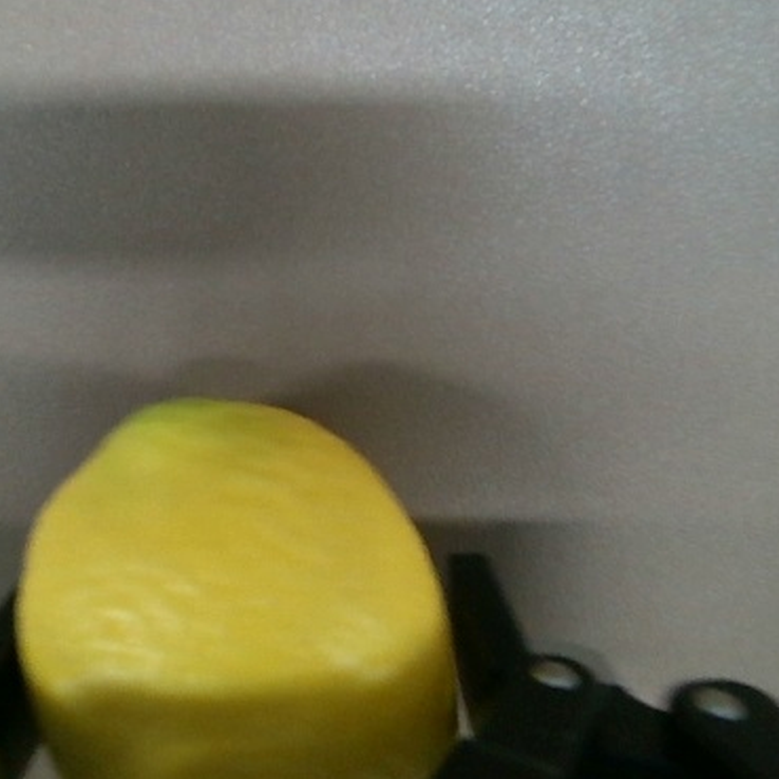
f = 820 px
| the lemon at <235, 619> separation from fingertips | 6.0 centimeters |
